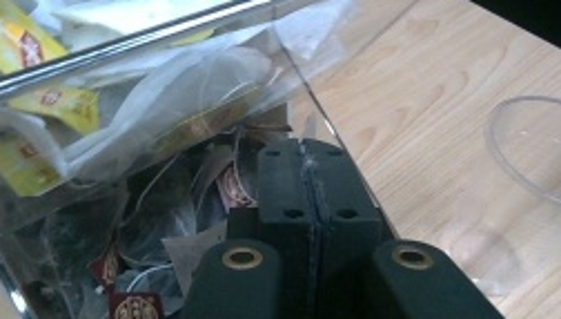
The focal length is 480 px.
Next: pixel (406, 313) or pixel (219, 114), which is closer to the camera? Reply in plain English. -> Between pixel (219, 114) and pixel (406, 313), the nearer to the camera turns out to be pixel (406, 313).
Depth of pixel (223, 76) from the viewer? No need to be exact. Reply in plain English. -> Pixel (223, 76) lies at roughly 0.11 m from the camera.
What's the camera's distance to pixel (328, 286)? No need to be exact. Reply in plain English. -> Pixel (328, 286) has a depth from the camera of 0.08 m.
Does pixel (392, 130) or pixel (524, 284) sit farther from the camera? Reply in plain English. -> Of pixel (392, 130) and pixel (524, 284), the camera is farther from pixel (392, 130).
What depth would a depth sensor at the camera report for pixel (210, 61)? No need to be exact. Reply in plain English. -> Along the camera's viewing axis, pixel (210, 61) is 0.10 m out.
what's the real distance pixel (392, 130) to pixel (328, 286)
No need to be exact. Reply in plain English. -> Pixel (392, 130) and pixel (328, 286) are 0.28 m apart.
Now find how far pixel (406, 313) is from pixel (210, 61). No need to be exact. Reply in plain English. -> Taking depth into account, pixel (210, 61) and pixel (406, 313) are 0.06 m apart.
